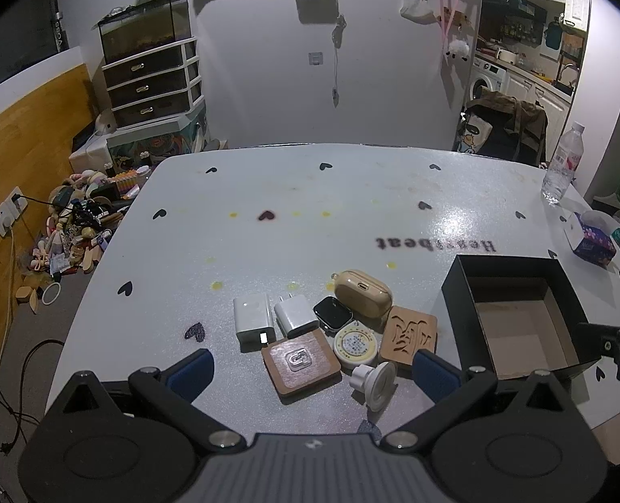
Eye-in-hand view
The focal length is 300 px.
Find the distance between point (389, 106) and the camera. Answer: 46.5 in
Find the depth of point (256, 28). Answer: 36.8 in
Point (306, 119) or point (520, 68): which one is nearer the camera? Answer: Point (306, 119)
